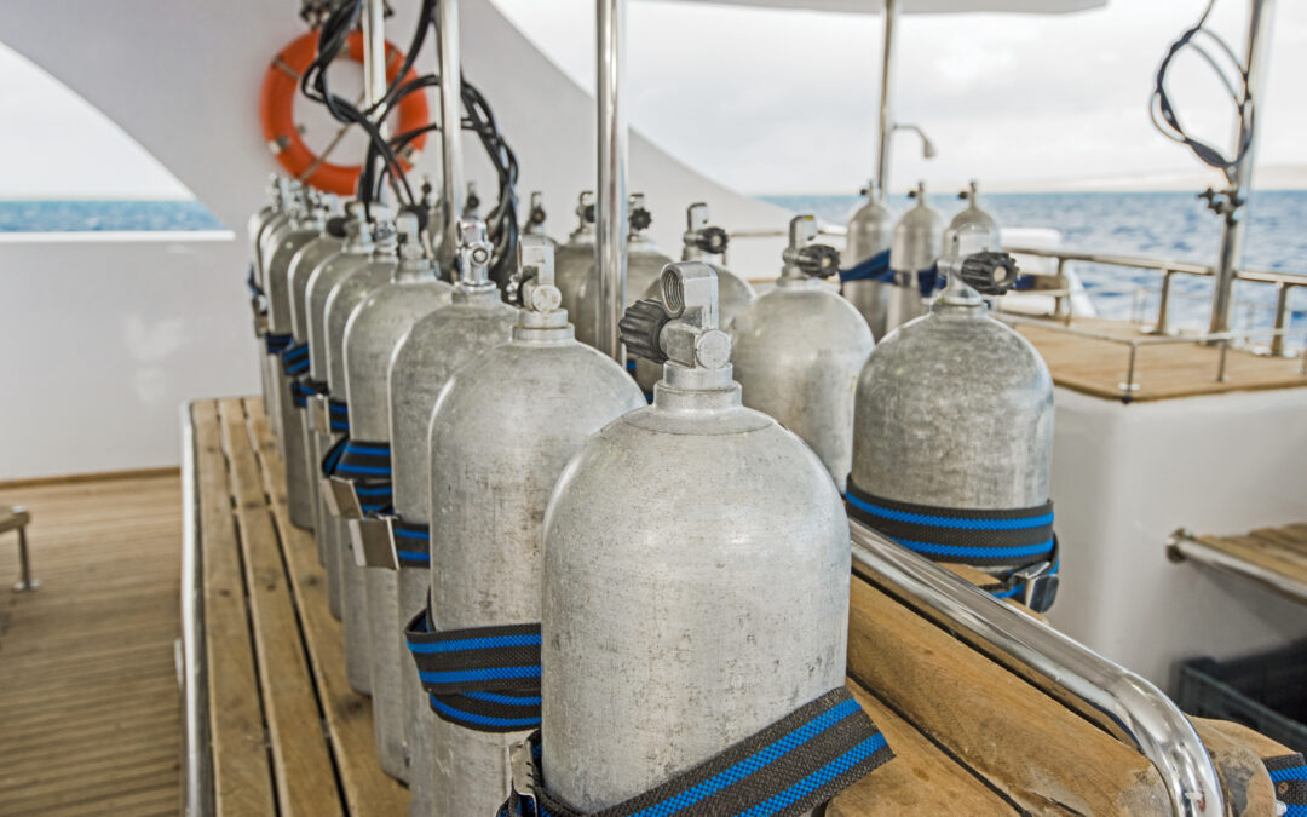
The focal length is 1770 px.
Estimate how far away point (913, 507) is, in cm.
212.5
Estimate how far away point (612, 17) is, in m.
2.06
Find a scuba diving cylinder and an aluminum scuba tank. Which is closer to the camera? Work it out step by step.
Scuba diving cylinder: pixel (505, 522), depth ≈ 174.4 cm
Aluminum scuba tank: pixel (410, 461), depth ≈ 203.8 cm
Comparison: 174.4 < 203.8
Answer: scuba diving cylinder
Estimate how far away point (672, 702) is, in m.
1.48
